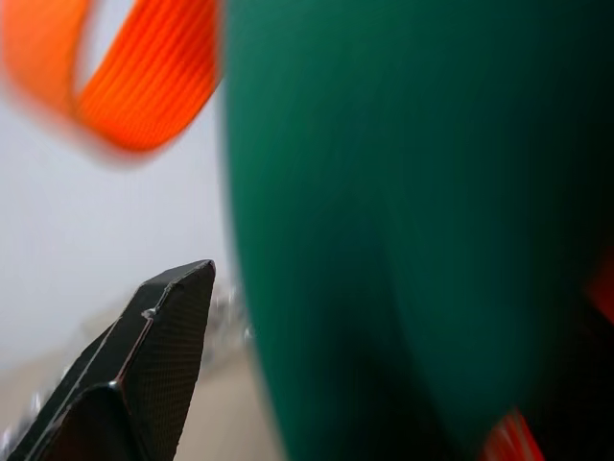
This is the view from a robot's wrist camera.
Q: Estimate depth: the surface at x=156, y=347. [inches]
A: 2.6 inches
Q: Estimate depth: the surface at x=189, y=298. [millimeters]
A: 82 millimeters
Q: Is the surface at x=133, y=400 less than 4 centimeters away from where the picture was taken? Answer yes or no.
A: no
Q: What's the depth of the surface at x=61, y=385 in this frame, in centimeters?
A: 5.8 centimeters
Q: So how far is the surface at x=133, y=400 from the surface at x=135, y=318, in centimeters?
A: 1.4 centimeters
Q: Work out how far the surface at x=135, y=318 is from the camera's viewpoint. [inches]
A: 2.6 inches
